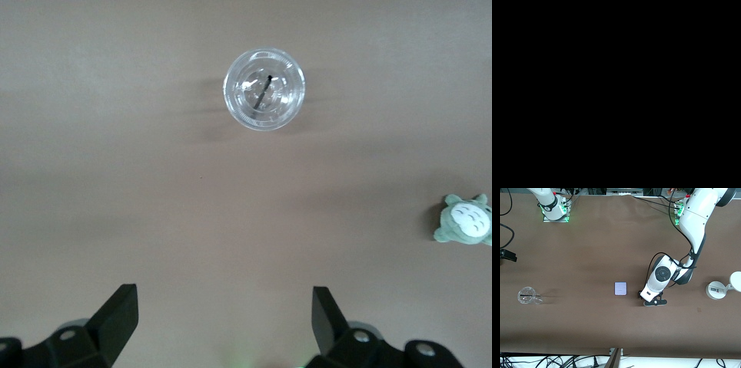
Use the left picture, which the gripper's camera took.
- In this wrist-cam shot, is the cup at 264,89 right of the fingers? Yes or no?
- Yes.
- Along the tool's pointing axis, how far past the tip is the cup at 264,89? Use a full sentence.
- The gripper's remaining advance to be level with the cup at 264,89 is 22.0 centimetres.
